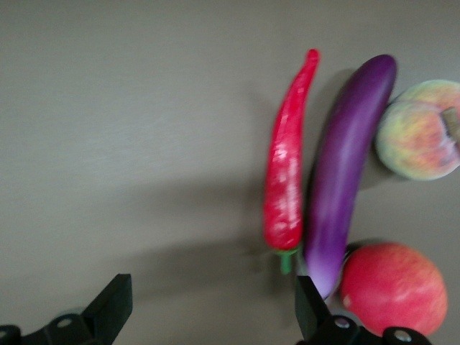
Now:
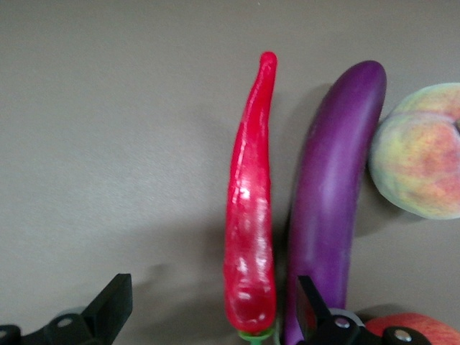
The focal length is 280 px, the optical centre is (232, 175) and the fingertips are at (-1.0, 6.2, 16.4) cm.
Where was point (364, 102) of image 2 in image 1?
[378, 90]
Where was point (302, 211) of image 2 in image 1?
[323, 169]
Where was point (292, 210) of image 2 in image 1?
[316, 168]
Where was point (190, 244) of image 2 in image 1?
[237, 189]
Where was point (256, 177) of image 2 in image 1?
[291, 143]
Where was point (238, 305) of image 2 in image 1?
[274, 232]
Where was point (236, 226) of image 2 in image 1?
[275, 178]
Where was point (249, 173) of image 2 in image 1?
[287, 140]
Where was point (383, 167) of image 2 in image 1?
[386, 140]
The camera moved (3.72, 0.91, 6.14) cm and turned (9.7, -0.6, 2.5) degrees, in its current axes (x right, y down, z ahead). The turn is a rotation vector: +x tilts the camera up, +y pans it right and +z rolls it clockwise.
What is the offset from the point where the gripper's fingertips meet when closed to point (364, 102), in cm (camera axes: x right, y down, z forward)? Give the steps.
Same point in image 1: (378, 90)
Lens distortion: small
With the camera's turn undone = (378, 90) rotated by (-9.7, 0.6, -2.5) degrees = (373, 133)
Parallax in y = 133 - 102 = 31 px
Pixels from centre = 133 - 175 = -42 px
Depth = (focal length · move down - pixels from centre · move ahead) / parallax = (280 · 0.91 - (-42) · 6.14) / 31 = (254.8 - (-257.88)) / 31 = 512.68 / 31 = 16.5 cm
Right of the camera ≈ 7.9 cm
Down from the camera ≈ -4.4 cm
Offset = (right, down, depth) - fingertips = (7.9, -4.4, 16.5) - (-1.0, 6.2, 16.4) = (8.9, -10.6, 0.1) cm
If I closed now, would that point be between the fingertips? no
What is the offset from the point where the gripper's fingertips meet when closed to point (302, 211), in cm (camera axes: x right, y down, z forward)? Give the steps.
Same point in image 1: (323, 169)
Lens distortion: small
With the camera's turn undone = (323, 169) rotated by (-9.7, 0.6, -2.5) degrees = (328, 213)
Parallax in x = 328 - 302 = 26 px
Pixels from centre = 328 - 232 = 96 px
Depth = (focal length · move right - pixels from centre · move ahead) / parallax = (280 · 3.72 - 96 · 6.14) / 26 = (1041.6 - 589.44) / 26 = 452.16 / 26 = 17.4 cm
Right of the camera = (x - centre x) · depth / focal length = (302 - 232) · 17.4 / 280 = 4.3 cm
Down from the camera = (y - centre y) · depth / focal length = (211 - 175) · 17.4 / 280 = 2.2 cm
Offset = (right, down, depth) - fingertips = (4.3, 2.2, 17.4) - (-1.0, 6.2, 16.4) = (5.3, -4.0, 1.0) cm
If I closed now, would that point be between the fingertips? no
